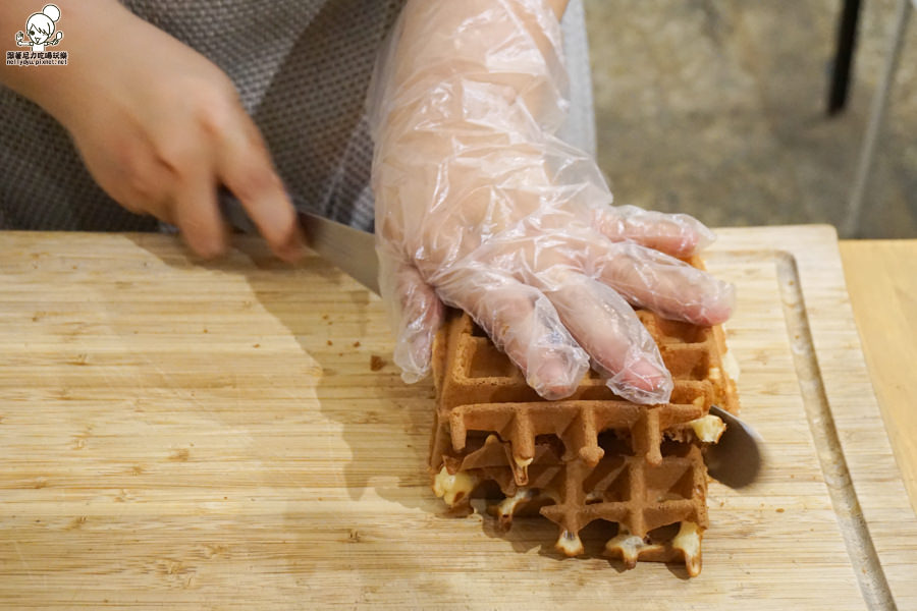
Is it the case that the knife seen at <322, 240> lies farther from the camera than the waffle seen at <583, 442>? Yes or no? Yes.
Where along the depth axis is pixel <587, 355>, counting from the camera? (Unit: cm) Approx. 61.3 centimetres.
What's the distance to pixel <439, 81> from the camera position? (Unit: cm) Approx. 68.9 centimetres.
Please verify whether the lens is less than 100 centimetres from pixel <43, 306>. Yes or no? Yes.
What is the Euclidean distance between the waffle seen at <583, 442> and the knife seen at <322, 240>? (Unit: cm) Approx. 22.0 centimetres.
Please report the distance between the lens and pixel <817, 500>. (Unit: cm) Approx. 64.5 centimetres.
